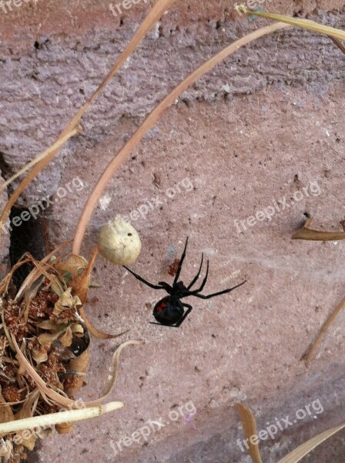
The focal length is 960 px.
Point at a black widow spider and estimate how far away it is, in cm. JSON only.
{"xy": [175, 292], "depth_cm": 28.2}
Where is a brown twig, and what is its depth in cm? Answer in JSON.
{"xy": [151, 124], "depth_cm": 24.0}
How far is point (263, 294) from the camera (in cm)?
30.5
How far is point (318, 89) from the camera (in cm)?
28.7
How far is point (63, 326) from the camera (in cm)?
25.1
